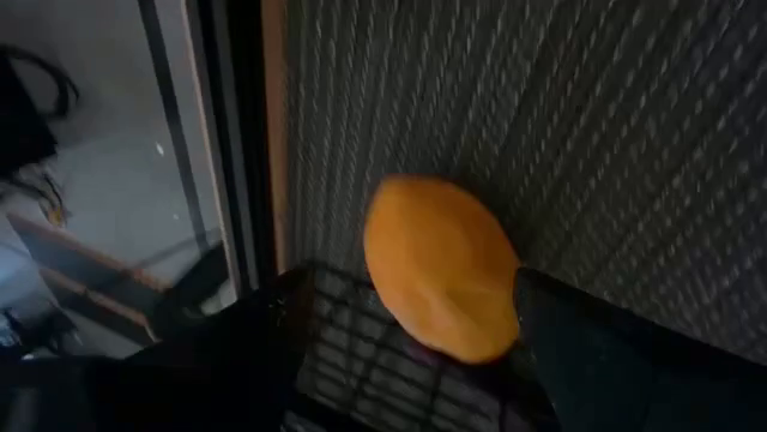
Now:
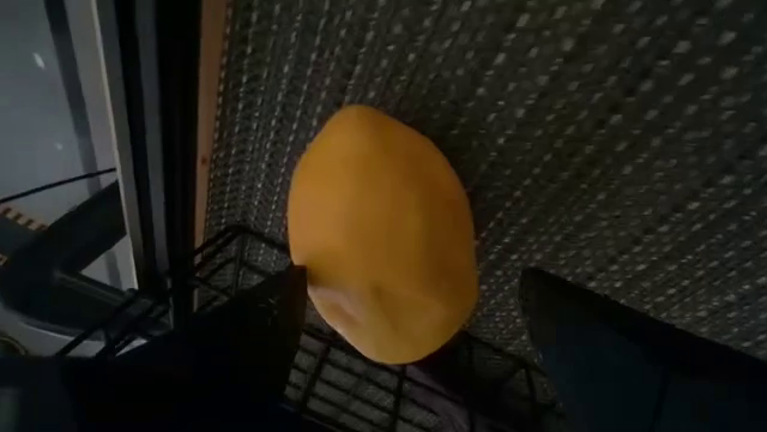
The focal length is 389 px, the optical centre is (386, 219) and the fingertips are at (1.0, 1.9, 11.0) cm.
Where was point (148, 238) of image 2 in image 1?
[244, 276]
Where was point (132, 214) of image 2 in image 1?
[233, 263]
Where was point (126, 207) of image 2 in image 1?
[229, 259]
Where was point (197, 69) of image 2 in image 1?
[268, 148]
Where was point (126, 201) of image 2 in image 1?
[229, 255]
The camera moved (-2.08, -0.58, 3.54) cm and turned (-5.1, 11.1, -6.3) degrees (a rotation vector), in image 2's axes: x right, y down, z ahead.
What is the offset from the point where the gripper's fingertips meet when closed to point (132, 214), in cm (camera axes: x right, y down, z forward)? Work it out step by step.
Same point in image 1: (233, 263)
Lens distortion: small
With the camera's turn undone = (233, 263) rotated by (5.1, -11.1, 6.3) degrees = (136, 208)
Disparity in y = 208 - 214 = -6 px, too small to triangulate
Estimated depth ≈ 15.9 cm
Right of the camera = (x - centre x) · depth / focal length = (132 - 386) · 15.9 / 389 = -10.4 cm
Down from the camera = (y - centre y) · depth / focal length = (214 - 219) · 15.9 / 389 = -0.2 cm
From the fingertips = (right, down, depth) - fingertips = (-10.4, -0.2, 15.9) - (1.0, 1.9, 11.0) = (-11.4, -2.1, 4.9) cm
Is that point where the fingertips would close? no
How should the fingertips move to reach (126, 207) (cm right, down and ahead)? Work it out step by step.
Same point in image 1: (229, 259)
Lens distortion: small
With the camera's turn undone = (229, 259) rotated by (5.1, -11.1, 6.3) degrees = (131, 203)
Disparity in x = 131 - 126 = 5 px, too small to triangulate
Estimated depth ≈ 15.5 cm
Right of the camera = (x - centre x) · depth / focal length = (126 - 386) · 15.5 / 389 = -10.4 cm
Down from the camera = (y - centre y) · depth / focal length = (207 - 219) · 15.5 / 389 = -0.5 cm
From the fingertips = (right, down, depth) - fingertips = (-10.4, -0.5, 15.5) - (1.0, 1.9, 11.0) = (-11.4, -2.4, 4.5) cm
Is that point where the fingertips would close? no
